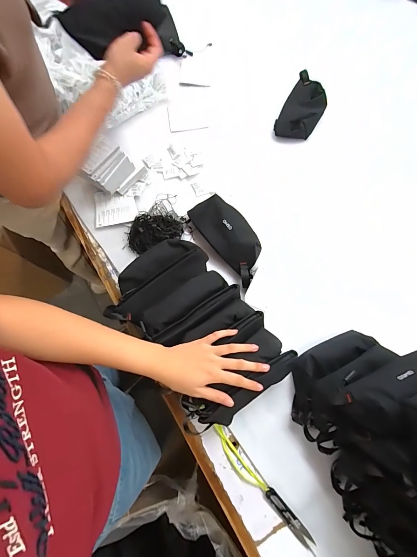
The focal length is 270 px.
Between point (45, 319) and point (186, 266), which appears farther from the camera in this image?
point (186, 266)

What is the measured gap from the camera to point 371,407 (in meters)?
0.38

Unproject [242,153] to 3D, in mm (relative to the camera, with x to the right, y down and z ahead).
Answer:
(85, -314, 680)

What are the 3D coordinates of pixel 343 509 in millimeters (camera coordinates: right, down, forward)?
(223, 381, 447)

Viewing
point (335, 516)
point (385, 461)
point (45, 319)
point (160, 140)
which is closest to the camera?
point (45, 319)

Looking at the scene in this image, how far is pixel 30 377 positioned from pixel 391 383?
1.529 ft

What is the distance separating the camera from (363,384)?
0.42m

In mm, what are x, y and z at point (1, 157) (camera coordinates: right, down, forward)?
(-287, -168, 376)

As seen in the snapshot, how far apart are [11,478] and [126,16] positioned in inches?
29.45

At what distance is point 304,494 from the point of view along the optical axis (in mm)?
461

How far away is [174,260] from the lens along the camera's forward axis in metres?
0.53

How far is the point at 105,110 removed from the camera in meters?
0.47

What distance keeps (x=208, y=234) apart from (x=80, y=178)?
1.135 ft

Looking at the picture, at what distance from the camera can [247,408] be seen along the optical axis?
50.5 centimetres

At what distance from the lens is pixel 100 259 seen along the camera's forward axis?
612mm

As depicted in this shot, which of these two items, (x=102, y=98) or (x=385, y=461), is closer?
(x=385, y=461)

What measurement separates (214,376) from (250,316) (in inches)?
4.91

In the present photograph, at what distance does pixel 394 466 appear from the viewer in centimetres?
35.5

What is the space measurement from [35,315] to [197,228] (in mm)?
371

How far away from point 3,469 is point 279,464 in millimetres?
434

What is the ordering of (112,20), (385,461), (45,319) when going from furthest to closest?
1. (112,20)
2. (385,461)
3. (45,319)

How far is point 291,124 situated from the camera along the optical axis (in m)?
0.68

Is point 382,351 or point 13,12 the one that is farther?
point 382,351
